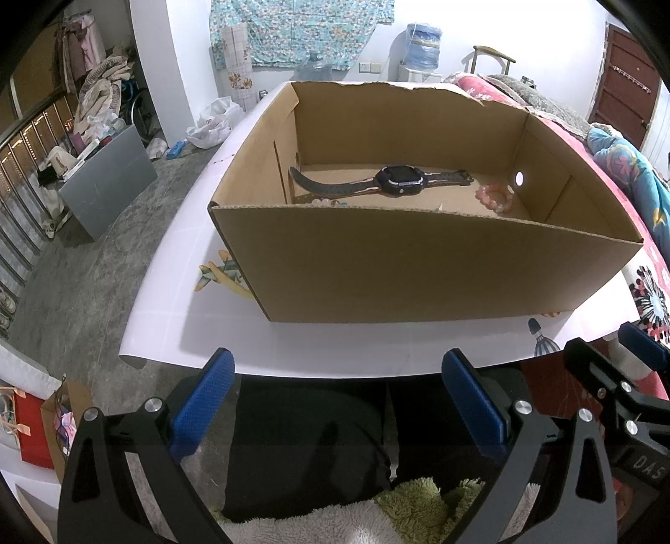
is the spot at 208,291 nearer to camera compared to the open cardboard box at 419,268
True or false? False
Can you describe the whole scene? A large open cardboard box sits on a white-covered table in a lived-in room, with a black watch and beaded jewellery inside it. Black gripper jaws with blue pads reach in from the bottom, and someone's dark-clothed legs are visible below the table edge. Behind are a bed with colourful bedding, a large blue water bottle, a patterned blue curtain and a grey floor with a metal railing to the left.
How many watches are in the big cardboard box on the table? There is one watch in the box.
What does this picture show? It shows an open cardboard box holding a black watch and a pink beaded bracelet on a white table, with two dark grippers in front.
Estimate the camera's range to the spot at 170,329. 187 millimetres
depth of the white counter at 218,335 184 millimetres
what is distance of the dark smartwatch at 396,181 to the camera 261 millimetres
